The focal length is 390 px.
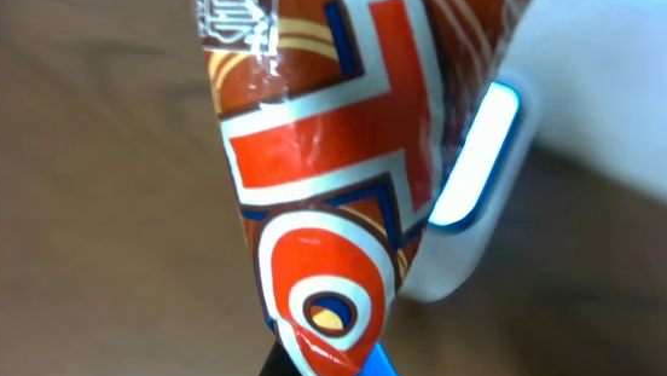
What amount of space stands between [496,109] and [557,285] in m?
0.133

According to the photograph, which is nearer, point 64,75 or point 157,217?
point 157,217

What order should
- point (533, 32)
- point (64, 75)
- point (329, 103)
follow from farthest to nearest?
point (64, 75) → point (533, 32) → point (329, 103)

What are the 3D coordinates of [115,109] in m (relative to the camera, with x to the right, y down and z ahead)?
(-0.175, -0.063, 0.306)

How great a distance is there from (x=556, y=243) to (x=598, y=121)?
0.274ft

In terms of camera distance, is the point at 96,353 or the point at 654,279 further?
the point at 654,279

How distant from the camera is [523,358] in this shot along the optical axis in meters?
0.242

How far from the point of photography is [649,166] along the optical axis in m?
0.263

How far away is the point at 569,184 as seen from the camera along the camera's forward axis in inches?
11.37

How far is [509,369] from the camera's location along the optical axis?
24.0 centimetres

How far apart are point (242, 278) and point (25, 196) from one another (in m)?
0.174

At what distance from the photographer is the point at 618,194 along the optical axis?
28.6cm

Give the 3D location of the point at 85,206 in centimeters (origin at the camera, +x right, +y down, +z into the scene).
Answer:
(-17.9, 1.3, 27.3)

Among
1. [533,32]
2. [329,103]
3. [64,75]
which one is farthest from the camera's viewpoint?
[64,75]

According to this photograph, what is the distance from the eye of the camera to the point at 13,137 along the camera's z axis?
0.294 m

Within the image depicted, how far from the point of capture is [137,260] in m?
0.259

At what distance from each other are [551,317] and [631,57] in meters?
0.157

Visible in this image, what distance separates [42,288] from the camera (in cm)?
24.9

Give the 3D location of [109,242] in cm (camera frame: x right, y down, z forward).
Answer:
(-15.5, 3.8, 26.3)

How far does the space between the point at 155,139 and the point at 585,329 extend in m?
0.325

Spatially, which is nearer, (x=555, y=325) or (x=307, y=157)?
(x=307, y=157)

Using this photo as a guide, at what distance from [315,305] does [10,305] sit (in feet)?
0.933

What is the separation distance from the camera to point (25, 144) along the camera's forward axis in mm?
292
